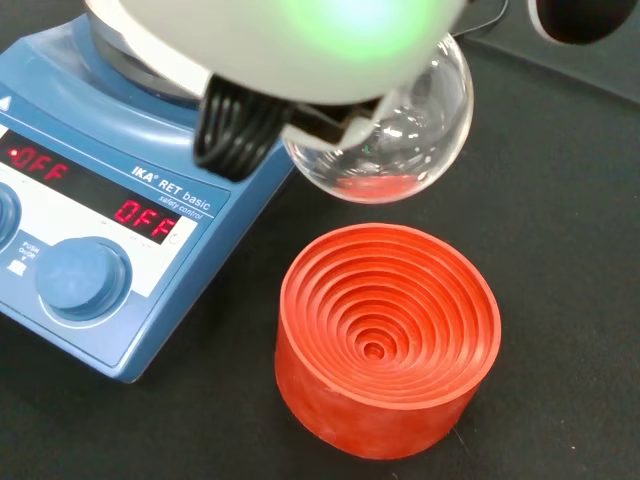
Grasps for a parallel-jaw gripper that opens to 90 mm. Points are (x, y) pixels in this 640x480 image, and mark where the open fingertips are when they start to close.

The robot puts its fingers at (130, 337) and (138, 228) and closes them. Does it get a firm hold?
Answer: No

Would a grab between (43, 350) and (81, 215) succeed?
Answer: Yes

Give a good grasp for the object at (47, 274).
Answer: [[36, 331], [130, 231]]

